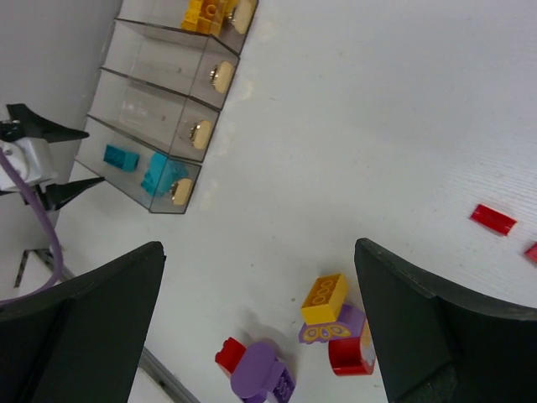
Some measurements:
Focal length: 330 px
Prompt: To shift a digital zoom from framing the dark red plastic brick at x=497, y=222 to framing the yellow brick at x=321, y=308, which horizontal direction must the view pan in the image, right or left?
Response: left

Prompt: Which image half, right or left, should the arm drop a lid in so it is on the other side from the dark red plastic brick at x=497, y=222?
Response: left

